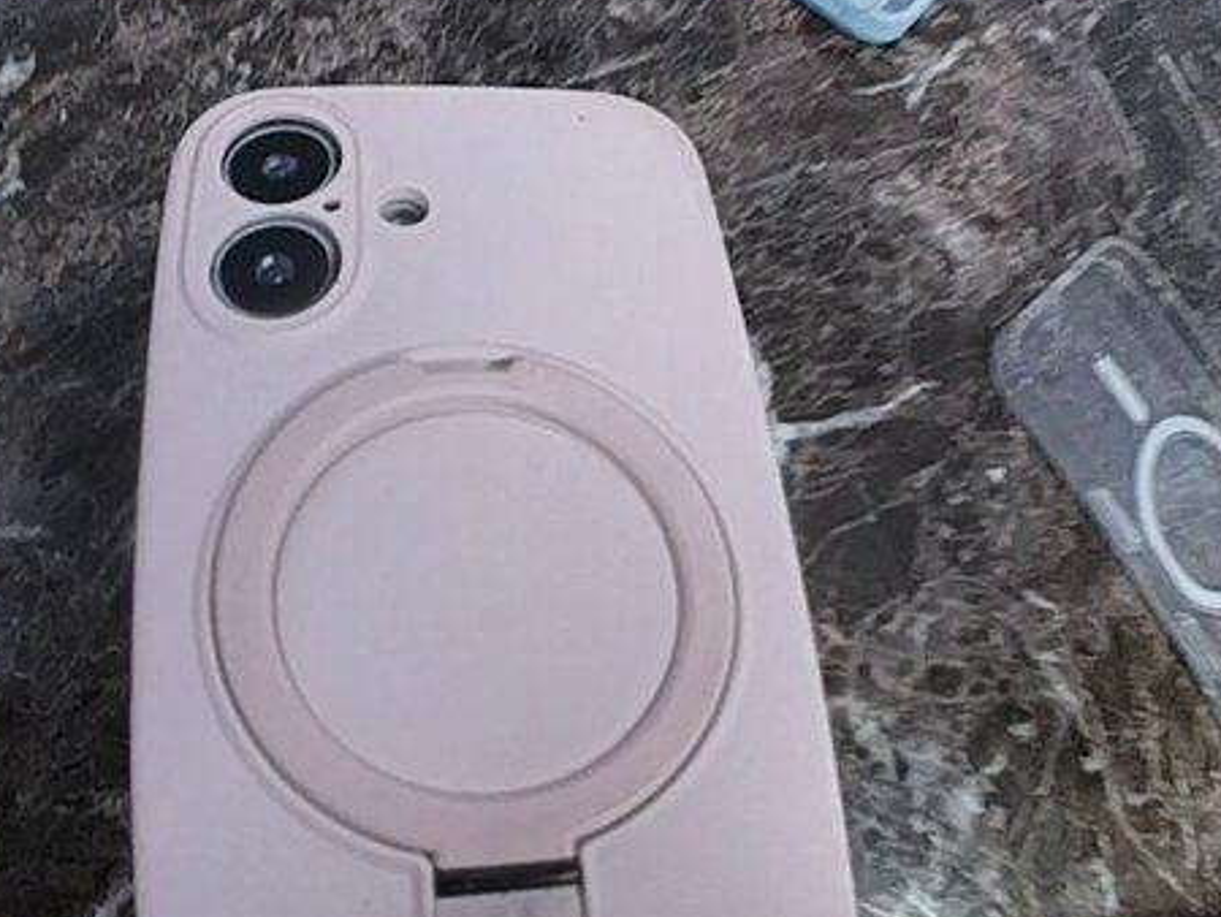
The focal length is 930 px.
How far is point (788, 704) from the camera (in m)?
0.096
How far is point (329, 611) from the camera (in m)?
0.094
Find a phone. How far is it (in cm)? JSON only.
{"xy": [492, 877], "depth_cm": 8.6}
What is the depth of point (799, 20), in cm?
22.9
